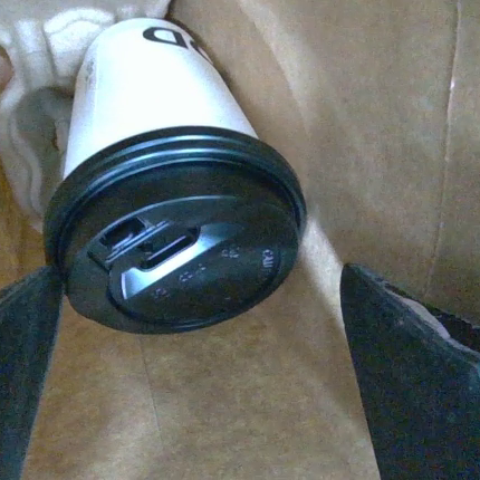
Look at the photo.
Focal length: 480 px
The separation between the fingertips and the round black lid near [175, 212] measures 3 centimetres.
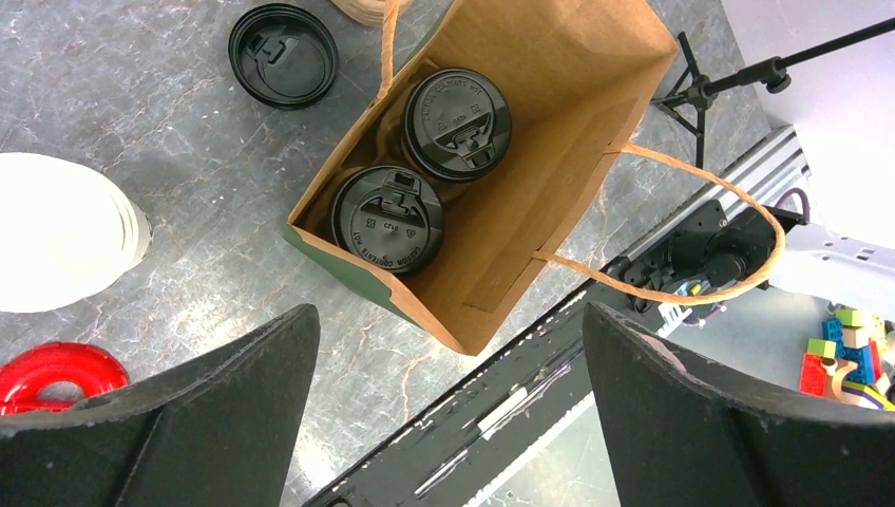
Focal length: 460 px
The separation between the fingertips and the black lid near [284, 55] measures 37 centimetres.
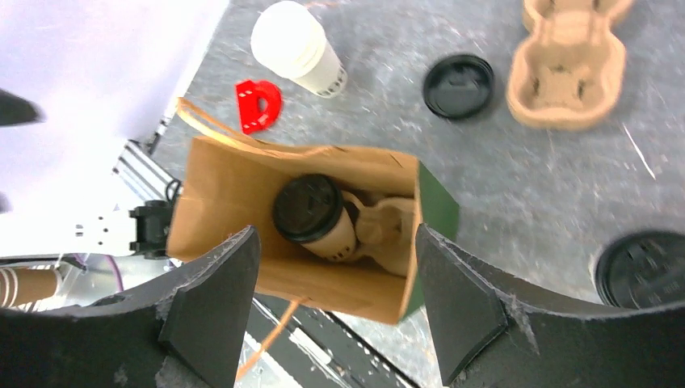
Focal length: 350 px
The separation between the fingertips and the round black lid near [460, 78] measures 41 centimetres.
